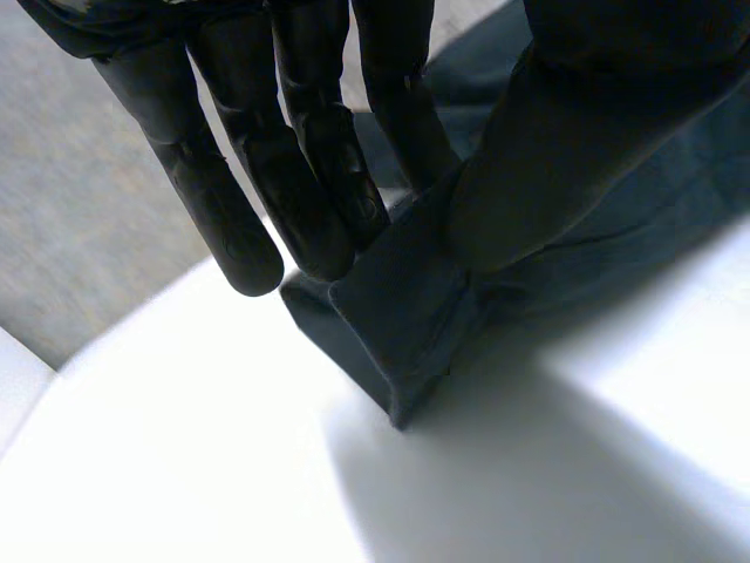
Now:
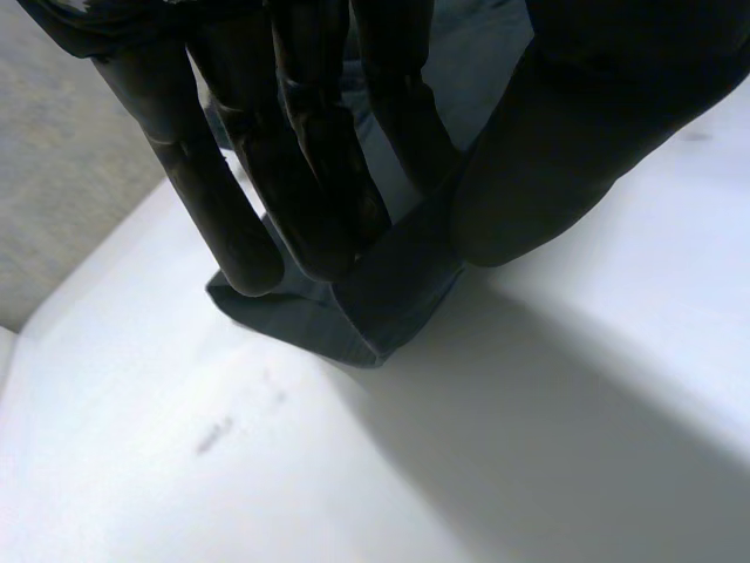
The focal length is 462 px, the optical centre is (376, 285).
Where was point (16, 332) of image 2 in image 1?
[55, 369]
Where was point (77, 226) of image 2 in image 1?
[141, 271]
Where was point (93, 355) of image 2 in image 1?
[109, 421]
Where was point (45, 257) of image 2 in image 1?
[102, 297]
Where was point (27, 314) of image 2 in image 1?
[71, 353]
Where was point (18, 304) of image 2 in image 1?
[66, 340]
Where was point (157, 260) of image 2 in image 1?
[206, 322]
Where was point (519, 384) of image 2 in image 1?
out of view
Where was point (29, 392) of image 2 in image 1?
[37, 446]
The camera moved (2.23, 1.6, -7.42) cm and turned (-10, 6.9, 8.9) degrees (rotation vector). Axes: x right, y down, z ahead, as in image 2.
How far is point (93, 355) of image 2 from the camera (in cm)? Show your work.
Match in image 1: (109, 421)
Lens distortion: small
Without the rotation = (109, 421) rotated by (10, -6.9, -8.9) degrees = (63, 389)
Disparity in y = 389 - 355 = 34 px
Pixels from centre = 389 - 285 = 104 px
Depth = (focal length * move down - pixels from centre * move ahead) / disparity = (462 * 1.6 - 104 * (-7.42)) / 34 = (739.2 - (-771.68)) / 34 = 1510.88 / 34 = 44.4 cm
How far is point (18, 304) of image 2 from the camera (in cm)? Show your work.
Match in image 1: (66, 340)
Lens distortion: small
Without the rotation = (66, 340) rotated by (10, -6.9, -8.9) degrees = (-9, 316)
Disparity in x = -9 - 18 = -27 px
Pixels from centre = -9 - 376 = -385 px
Depth = (focal length * move right - pixels from centre * move ahead) / disparity = (462 * 2.23 - (-385) * (-7.42)) / (-27) = (1030.26 - 2856.7) / (-27) = -1826.44 / (-27) = 67.6 cm
